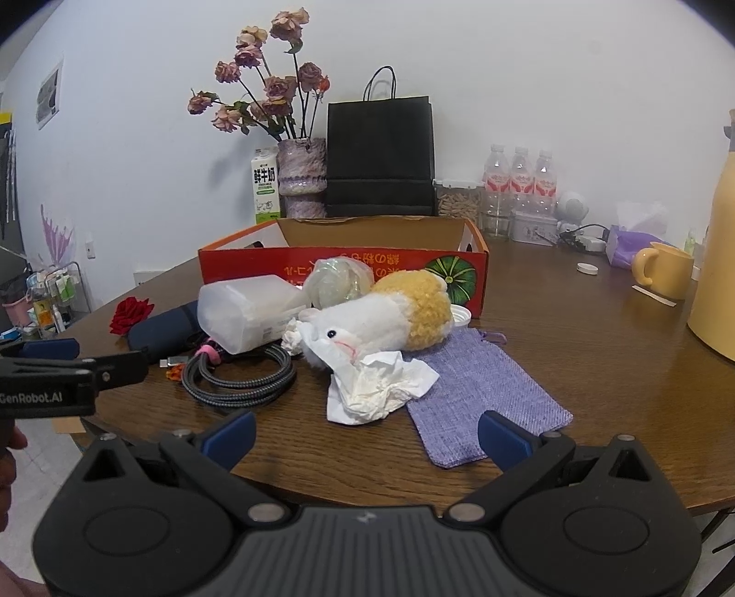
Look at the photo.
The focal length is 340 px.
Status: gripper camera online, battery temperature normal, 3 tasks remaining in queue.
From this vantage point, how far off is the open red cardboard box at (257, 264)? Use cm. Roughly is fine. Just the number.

37

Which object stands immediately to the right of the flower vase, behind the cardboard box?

A black paper bag

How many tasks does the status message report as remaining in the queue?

The status message reports that 3 tasks remain in the queue.

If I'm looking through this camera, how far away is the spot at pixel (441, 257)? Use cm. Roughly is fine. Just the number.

33

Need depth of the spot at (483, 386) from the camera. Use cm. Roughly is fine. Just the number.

24

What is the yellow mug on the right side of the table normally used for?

Drinking beverages

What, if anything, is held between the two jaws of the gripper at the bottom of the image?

Nothing

